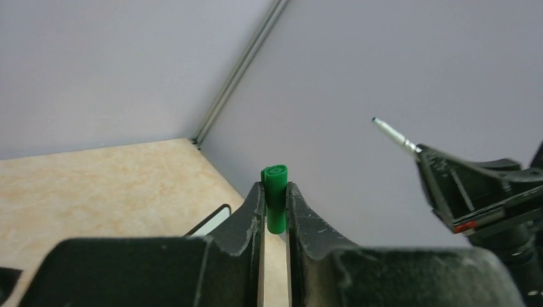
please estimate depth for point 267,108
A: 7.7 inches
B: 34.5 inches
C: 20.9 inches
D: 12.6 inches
B
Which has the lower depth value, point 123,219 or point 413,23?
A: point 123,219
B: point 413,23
A
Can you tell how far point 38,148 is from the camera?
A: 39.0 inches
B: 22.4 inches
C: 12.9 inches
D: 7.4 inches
B
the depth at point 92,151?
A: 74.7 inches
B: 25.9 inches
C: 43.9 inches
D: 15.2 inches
B
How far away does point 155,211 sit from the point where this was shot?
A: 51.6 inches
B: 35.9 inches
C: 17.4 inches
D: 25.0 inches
D
